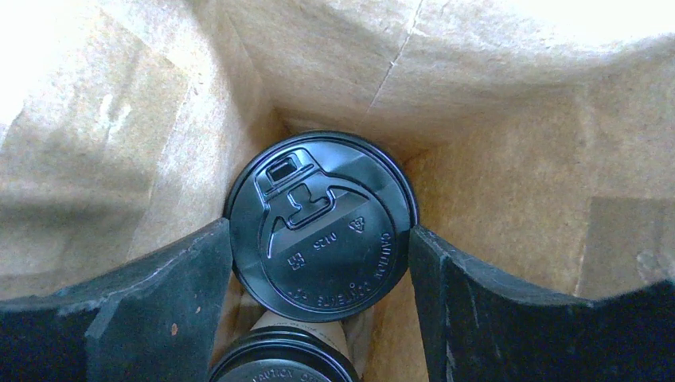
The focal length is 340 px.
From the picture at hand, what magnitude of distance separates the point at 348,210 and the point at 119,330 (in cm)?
9.4

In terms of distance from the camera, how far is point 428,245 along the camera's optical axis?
10.7 centimetres

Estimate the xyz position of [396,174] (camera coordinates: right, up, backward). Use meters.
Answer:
(0.026, 0.006, -0.140)

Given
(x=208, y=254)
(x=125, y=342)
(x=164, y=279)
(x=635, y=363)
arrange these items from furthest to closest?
(x=208, y=254)
(x=164, y=279)
(x=125, y=342)
(x=635, y=363)

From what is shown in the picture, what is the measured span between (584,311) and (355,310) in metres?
0.113

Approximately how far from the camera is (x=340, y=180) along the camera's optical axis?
0.453 feet

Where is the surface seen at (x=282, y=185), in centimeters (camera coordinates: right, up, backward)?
(-2.1, 0.2, -13.8)

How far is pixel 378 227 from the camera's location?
0.454 ft

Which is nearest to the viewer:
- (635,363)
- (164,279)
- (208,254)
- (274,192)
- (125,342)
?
(635,363)

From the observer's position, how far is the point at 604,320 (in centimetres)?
3.2

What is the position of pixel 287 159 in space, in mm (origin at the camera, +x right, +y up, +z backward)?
(-19, 12, -138)

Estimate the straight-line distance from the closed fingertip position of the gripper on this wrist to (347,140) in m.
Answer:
0.041

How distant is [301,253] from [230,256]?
3.8cm

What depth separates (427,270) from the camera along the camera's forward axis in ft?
0.301

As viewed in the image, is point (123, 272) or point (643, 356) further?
point (123, 272)

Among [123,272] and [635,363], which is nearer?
[635,363]

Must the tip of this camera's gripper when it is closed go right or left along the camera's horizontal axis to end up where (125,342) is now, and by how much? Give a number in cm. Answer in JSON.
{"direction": "left", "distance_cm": 2.9}

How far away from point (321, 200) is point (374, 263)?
3.3 centimetres

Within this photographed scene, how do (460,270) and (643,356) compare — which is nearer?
(643,356)

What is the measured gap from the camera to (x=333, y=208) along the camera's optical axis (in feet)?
0.453

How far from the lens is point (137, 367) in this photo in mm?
62

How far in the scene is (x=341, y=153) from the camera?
139 mm

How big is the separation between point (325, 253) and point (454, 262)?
0.211ft

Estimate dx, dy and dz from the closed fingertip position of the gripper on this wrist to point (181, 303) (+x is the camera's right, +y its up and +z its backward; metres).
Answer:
(-0.027, -0.007, 0.075)

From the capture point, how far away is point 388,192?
0.139 metres
